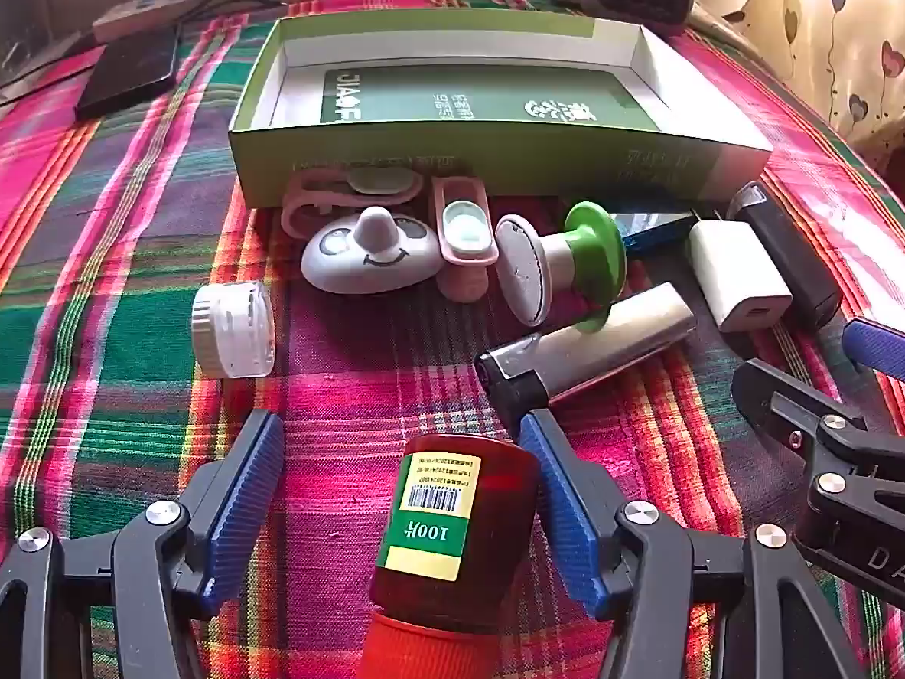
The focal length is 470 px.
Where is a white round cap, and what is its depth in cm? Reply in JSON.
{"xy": [236, 330], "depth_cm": 11.9}
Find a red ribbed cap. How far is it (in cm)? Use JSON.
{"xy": [430, 661], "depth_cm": 6.6}
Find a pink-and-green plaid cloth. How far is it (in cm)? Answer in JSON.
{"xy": [40, 391], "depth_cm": 12.9}
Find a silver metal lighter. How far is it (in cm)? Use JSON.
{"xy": [591, 353], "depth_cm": 12.9}
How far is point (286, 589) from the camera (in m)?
0.10
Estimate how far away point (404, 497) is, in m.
0.09
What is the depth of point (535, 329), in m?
0.14
